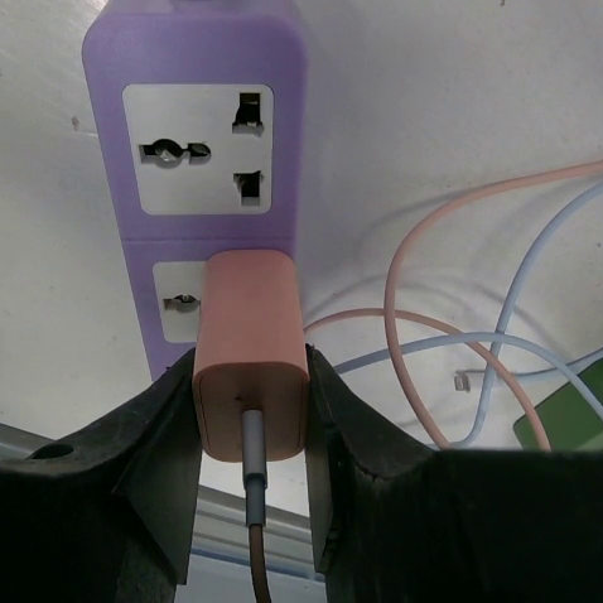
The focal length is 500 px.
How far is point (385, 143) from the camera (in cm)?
15.1
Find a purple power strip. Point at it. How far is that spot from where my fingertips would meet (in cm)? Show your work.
Where the fingertips would meet: at (254, 359), depth ≈ 14.9 cm
Purple power strip: at (143, 40), depth ≈ 9.9 cm
Ahead = object depth − fingertip depth = 9.9 − 14.9 = -5.0 cm
Right of the fingertips ≈ -2.1 cm
Down from the fingertips ≈ -7.0 cm
Distance = √(ahead² + right² + down²) = √((-5.0)² + (-2.1)² + (-7.0)²) = 8.9 cm
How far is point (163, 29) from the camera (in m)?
0.098
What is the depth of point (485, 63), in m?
0.136
